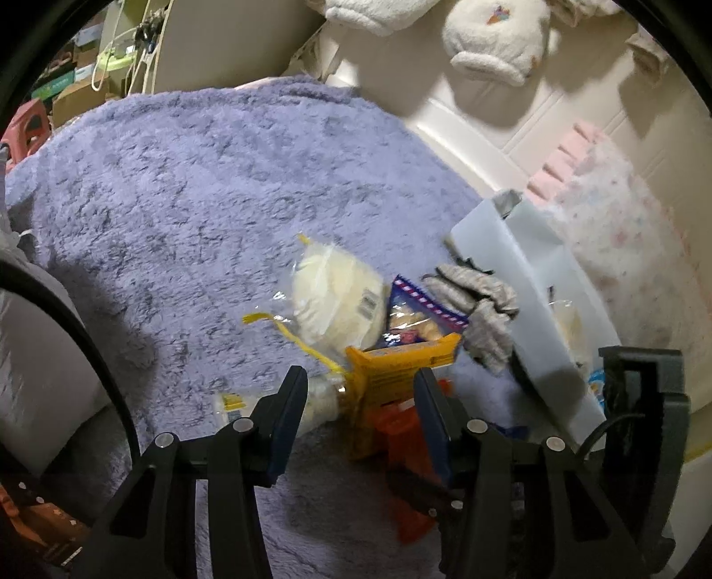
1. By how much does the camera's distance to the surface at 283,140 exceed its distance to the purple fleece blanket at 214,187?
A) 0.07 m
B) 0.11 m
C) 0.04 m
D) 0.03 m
A)
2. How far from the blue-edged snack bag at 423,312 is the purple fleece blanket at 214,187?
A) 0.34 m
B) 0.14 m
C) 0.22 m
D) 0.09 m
C)
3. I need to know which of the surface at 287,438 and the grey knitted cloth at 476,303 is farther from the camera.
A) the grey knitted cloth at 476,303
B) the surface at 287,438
A)
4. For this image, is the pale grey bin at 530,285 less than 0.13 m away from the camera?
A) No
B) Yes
A)
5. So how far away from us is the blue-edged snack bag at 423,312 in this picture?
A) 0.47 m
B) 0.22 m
B)
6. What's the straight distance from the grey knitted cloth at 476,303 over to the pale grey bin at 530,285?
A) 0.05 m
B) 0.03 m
A)
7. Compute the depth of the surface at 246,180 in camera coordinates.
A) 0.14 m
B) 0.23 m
B)
